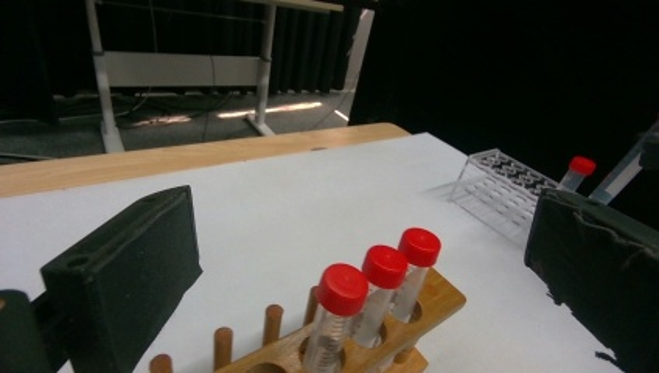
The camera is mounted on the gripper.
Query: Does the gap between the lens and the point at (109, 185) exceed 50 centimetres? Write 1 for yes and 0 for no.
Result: 0
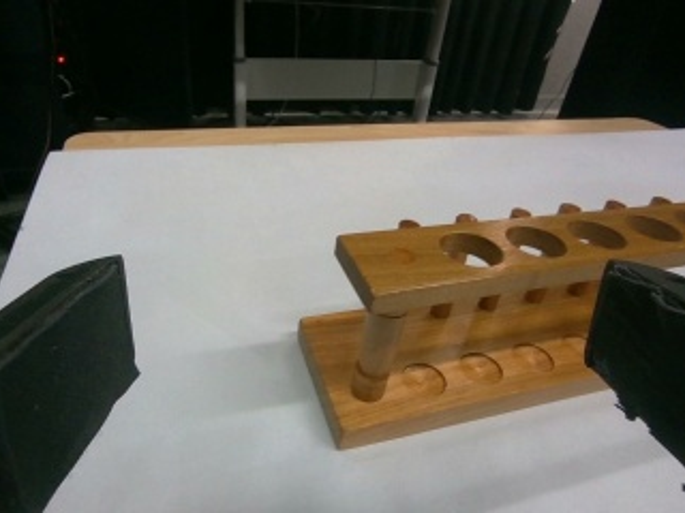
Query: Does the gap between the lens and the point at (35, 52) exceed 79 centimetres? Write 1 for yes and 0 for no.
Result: 1
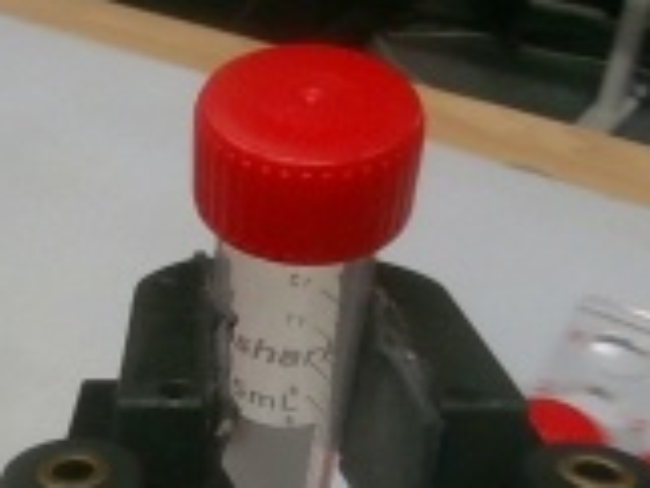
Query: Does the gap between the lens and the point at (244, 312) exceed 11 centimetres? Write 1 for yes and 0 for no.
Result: 0
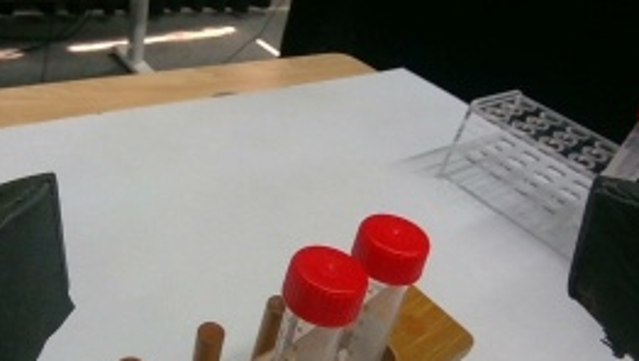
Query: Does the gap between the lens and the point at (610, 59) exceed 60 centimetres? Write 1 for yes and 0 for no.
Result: 1
